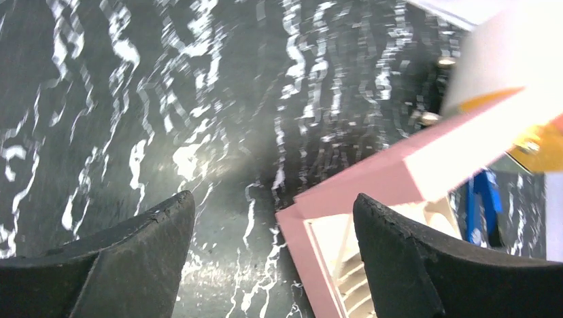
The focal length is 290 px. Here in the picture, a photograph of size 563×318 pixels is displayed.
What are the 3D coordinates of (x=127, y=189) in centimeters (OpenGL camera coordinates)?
(-16.9, -3.3, -31.9)

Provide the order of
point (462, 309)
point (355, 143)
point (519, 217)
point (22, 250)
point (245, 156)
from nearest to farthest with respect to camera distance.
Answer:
point (462, 309), point (22, 250), point (245, 156), point (355, 143), point (519, 217)

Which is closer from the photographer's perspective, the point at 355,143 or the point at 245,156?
the point at 245,156

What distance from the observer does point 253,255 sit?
0.377 meters

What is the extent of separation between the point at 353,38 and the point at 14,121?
17.98 inches

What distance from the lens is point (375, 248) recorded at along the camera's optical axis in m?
0.115

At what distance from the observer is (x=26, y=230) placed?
27.7 centimetres

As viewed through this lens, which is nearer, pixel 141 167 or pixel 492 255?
pixel 492 255

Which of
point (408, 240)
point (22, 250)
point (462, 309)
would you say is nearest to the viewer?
point (462, 309)

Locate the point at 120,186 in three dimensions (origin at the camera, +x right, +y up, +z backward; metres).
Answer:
(-0.176, -0.030, -0.316)

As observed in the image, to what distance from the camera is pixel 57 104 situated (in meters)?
0.296

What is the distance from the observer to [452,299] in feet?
0.213

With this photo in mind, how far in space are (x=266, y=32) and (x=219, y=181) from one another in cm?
21.6

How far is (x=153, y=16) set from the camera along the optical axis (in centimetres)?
34.4

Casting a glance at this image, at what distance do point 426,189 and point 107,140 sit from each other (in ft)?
1.019

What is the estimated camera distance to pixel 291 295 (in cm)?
39.7

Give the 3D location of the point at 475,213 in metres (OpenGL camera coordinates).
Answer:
(0.376, -0.106, -0.568)

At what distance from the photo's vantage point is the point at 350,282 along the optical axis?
13.93 inches

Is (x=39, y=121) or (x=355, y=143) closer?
(x=39, y=121)

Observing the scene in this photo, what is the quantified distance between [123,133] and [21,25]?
0.455ft

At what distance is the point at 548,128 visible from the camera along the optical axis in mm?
396

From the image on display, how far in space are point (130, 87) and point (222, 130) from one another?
0.115 metres

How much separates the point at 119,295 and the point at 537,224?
90.0cm
